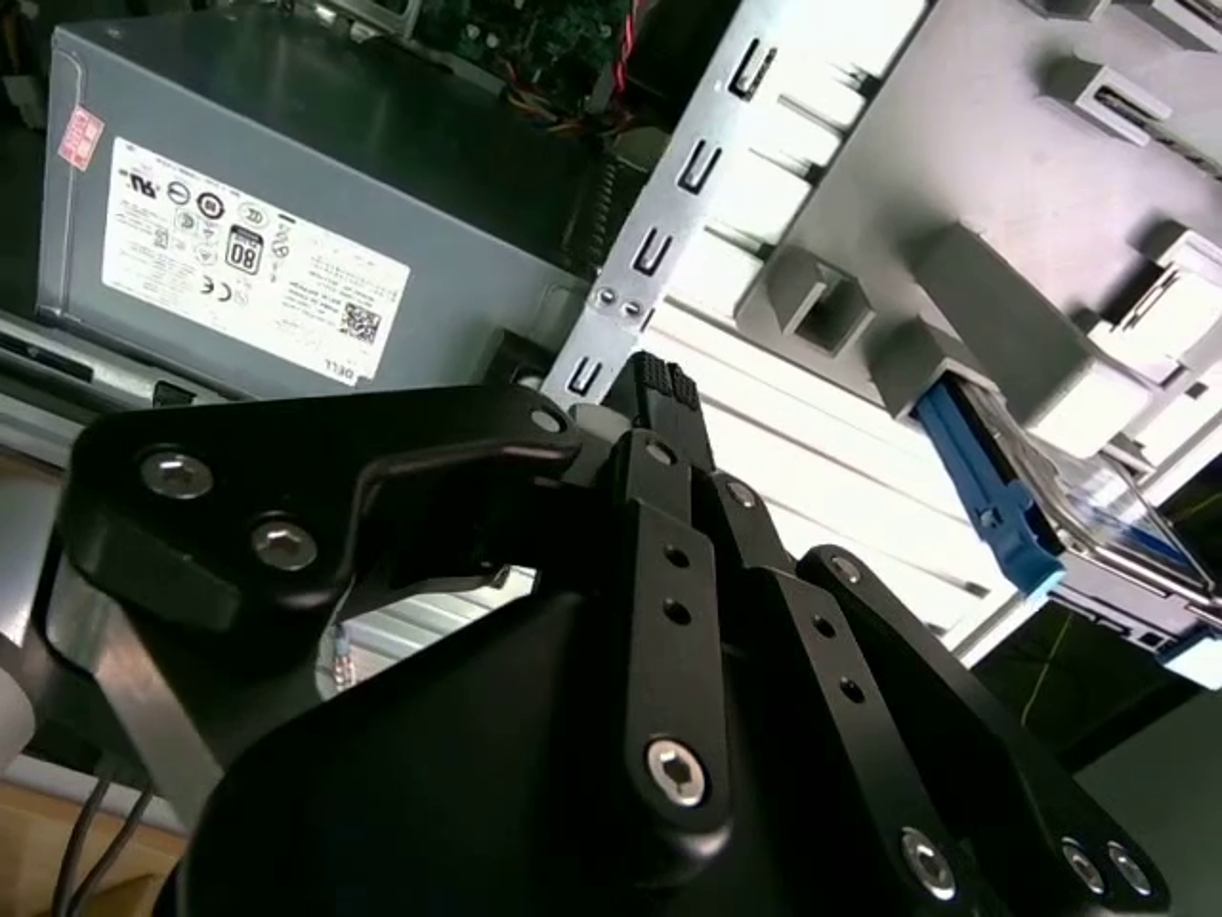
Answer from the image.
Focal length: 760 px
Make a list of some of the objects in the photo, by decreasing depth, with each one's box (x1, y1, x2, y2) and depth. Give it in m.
green circuit board: [414, 0, 632, 115], 0.293 m
gray power supply unit: [38, 8, 642, 397], 0.193 m

